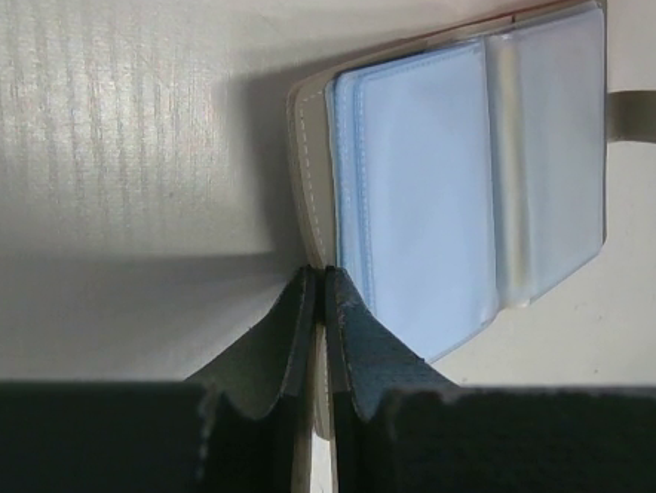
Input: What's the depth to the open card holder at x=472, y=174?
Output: 17.2 cm.
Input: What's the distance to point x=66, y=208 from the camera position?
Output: 11.5 cm.
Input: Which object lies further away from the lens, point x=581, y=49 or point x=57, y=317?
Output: Point x=581, y=49.
